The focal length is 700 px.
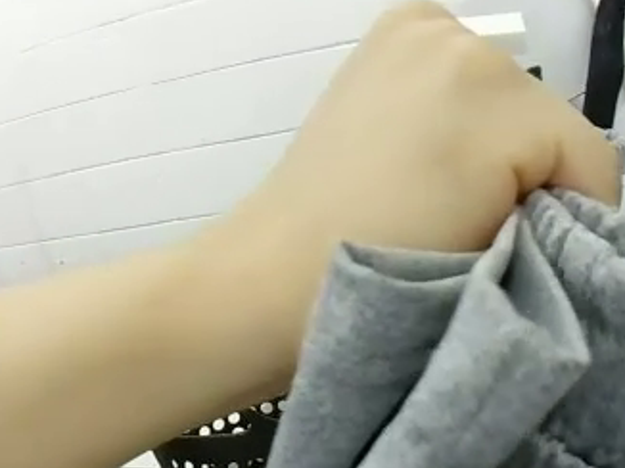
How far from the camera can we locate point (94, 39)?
1798mm

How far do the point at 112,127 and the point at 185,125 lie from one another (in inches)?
8.56

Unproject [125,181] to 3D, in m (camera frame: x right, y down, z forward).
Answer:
(-0.512, -0.152, 1.863)

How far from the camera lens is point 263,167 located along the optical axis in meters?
1.774

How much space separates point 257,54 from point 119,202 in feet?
1.844

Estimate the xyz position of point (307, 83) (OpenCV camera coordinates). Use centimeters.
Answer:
(-1.2, -37.7, 170.8)

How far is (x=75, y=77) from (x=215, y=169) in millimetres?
489

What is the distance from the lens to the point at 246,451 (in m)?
0.600

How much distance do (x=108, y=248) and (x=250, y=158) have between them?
504 mm

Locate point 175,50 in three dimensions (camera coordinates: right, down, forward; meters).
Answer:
(-0.356, -0.486, 1.759)

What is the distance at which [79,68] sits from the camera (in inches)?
71.79

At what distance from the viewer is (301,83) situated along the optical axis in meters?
1.711

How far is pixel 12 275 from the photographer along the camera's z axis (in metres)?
2.025

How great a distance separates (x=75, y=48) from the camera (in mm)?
1814

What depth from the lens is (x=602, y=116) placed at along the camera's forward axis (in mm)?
385

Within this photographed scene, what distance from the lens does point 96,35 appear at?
1792 millimetres
